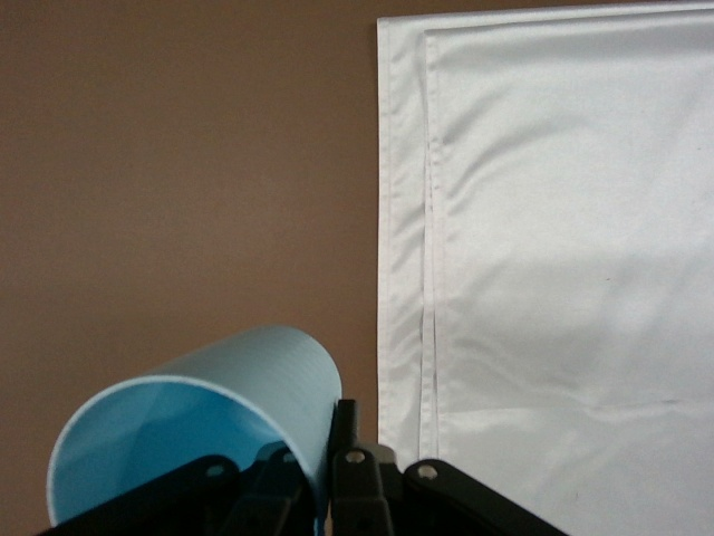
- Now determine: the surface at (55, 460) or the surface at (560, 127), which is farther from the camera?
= surface at (560, 127)
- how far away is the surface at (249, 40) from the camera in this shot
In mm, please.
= 408
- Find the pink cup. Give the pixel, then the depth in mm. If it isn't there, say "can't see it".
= can't see it
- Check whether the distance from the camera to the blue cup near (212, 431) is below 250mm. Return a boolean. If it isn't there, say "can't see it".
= true
